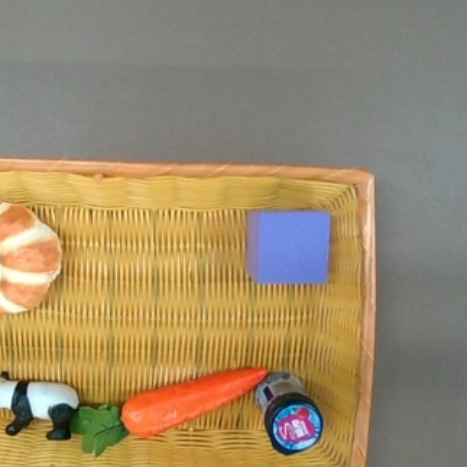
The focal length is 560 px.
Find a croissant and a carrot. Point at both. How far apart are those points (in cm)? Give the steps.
Croissant: pixel (16, 255), depth ~ 48.2 cm
Carrot: pixel (194, 399), depth ~ 52.5 cm
Gap in the image plane ~ 20.3 cm
Depth gap = 52.5 - 48.2 = 4.3 cm
Total distance = sqrt(gap in the image plane**2 + depth gap**2) = sqrt(20.3**2 + 4.3**2) = 20.8 cm
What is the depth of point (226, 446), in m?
0.539
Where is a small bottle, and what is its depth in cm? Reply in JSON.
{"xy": [292, 424], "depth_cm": 47.0}
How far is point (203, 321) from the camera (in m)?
0.543
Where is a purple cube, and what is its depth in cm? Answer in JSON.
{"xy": [289, 246], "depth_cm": 47.1}
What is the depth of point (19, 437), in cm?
52.9
